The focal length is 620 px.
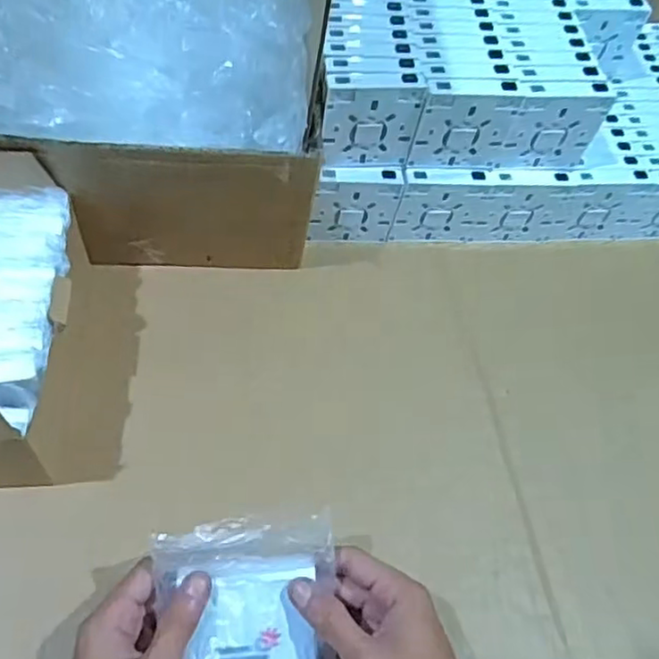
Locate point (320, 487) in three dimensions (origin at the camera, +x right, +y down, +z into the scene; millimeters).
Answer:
(-8, 131, 517)

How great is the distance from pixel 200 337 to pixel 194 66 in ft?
0.78

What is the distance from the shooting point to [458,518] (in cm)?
50.7

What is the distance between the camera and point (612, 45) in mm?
662

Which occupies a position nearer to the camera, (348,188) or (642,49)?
(348,188)

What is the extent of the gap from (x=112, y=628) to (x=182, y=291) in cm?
31.8

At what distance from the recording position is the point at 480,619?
467mm

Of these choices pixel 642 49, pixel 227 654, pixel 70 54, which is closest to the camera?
pixel 227 654

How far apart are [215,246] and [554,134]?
333mm

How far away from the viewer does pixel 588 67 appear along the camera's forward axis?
56.5cm

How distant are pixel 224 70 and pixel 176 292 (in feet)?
0.68

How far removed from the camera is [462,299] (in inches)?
25.36

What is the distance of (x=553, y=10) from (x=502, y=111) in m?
0.15

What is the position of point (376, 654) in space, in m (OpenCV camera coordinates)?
(0.025, 0.180, 0.349)

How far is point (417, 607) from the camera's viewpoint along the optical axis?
374 millimetres

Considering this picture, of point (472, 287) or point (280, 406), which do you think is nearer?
point (280, 406)

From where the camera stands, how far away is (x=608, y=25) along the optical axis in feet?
2.11

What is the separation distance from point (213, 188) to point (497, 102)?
0.26m

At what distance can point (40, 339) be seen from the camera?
1.403ft

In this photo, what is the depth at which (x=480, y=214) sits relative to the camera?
0.64 meters

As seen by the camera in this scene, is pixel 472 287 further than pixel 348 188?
Yes

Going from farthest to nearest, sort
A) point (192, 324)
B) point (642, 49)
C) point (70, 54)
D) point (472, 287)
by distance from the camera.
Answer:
point (642, 49), point (472, 287), point (192, 324), point (70, 54)

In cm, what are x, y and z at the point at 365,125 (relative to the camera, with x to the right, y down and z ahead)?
(3.2, -18.1, 54.5)
